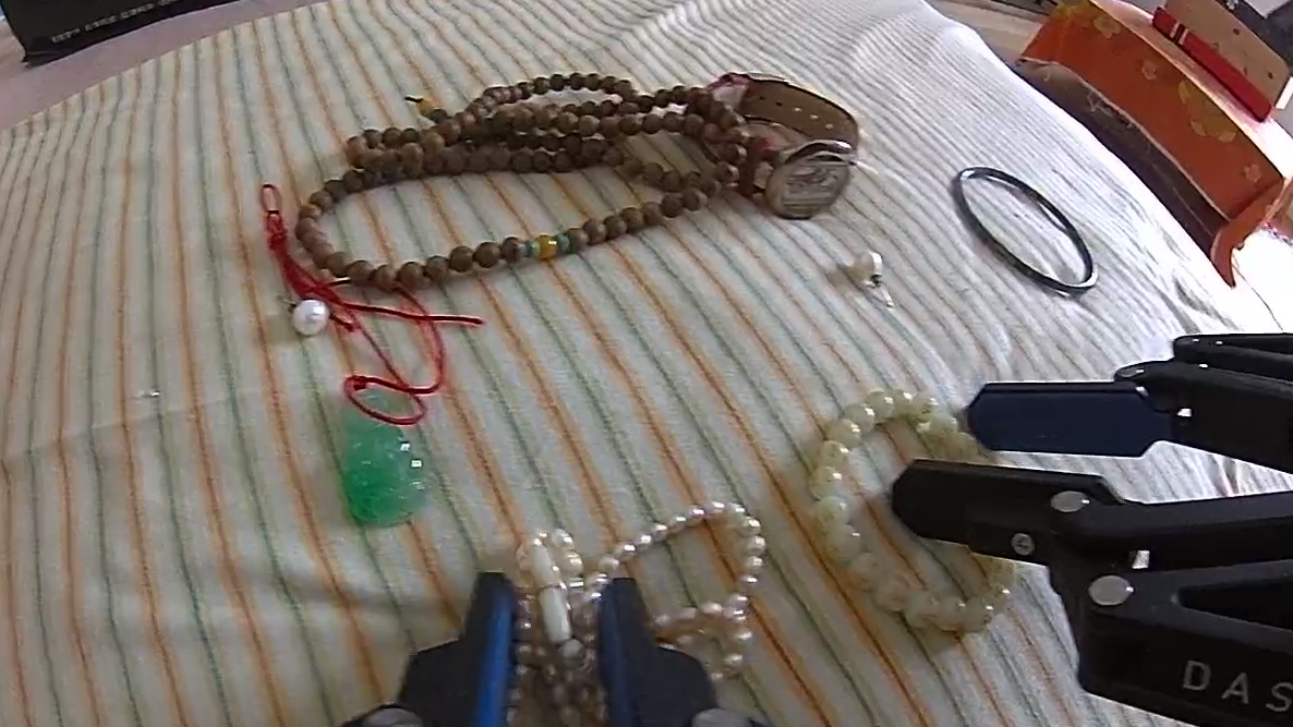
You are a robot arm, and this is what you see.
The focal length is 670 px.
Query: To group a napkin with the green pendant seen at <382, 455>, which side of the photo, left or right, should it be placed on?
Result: left
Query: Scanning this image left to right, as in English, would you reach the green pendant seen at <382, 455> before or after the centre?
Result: before
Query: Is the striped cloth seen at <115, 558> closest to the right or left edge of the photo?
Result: left
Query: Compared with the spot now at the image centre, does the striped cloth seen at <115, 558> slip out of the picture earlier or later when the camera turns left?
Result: later
